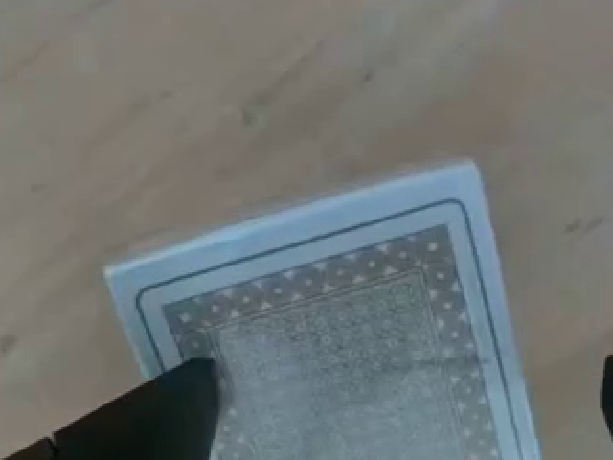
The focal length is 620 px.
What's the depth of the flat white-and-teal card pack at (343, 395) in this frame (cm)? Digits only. 11
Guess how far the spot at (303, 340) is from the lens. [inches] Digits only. 4
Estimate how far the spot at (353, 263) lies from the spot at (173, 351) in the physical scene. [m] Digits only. 0.03
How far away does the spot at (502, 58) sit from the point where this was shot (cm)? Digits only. 11
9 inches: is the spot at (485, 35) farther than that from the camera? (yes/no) no
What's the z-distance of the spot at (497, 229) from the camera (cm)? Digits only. 11
